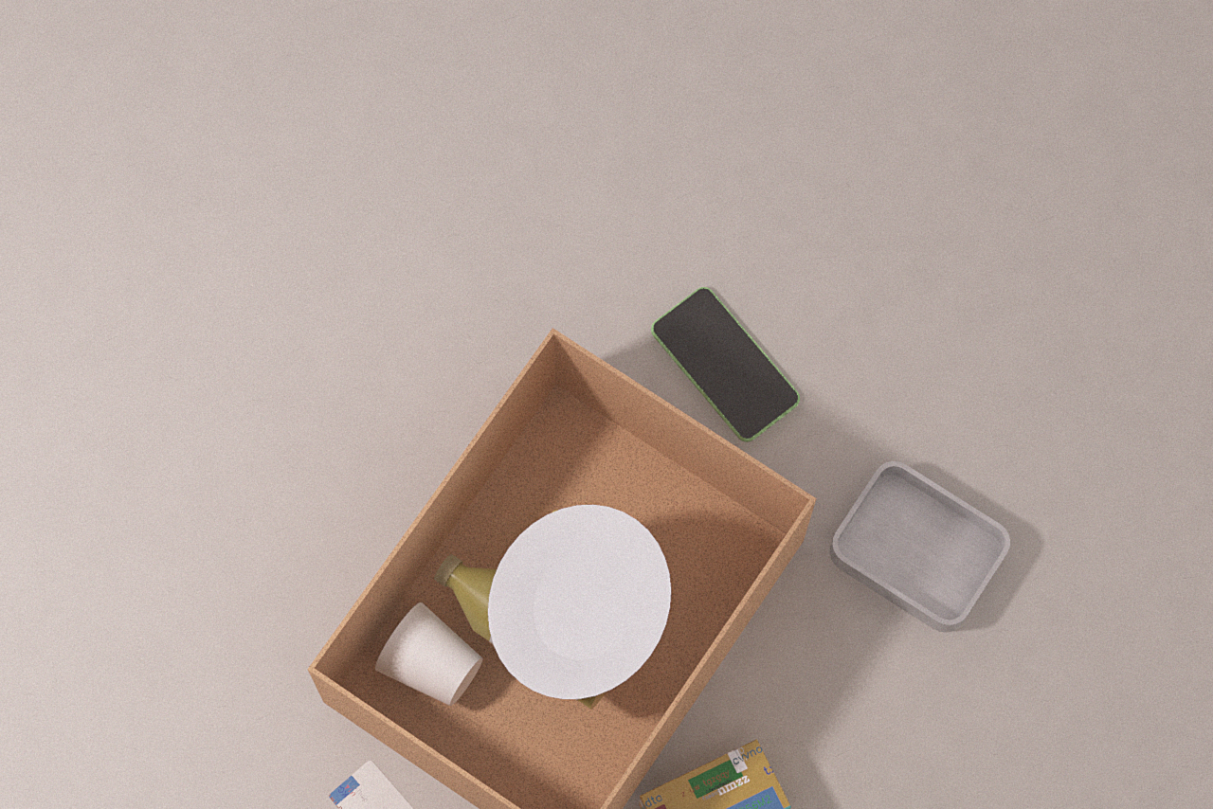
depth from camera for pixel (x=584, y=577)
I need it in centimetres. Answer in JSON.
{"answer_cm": 268}

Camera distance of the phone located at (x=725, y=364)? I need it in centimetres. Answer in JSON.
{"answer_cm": 287}

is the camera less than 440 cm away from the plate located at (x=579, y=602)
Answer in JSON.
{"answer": true}

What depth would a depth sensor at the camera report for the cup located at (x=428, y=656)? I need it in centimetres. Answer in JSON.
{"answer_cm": 271}

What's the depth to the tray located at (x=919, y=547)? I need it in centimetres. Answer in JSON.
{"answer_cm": 282}

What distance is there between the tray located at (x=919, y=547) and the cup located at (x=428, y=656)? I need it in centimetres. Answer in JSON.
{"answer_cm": 50}

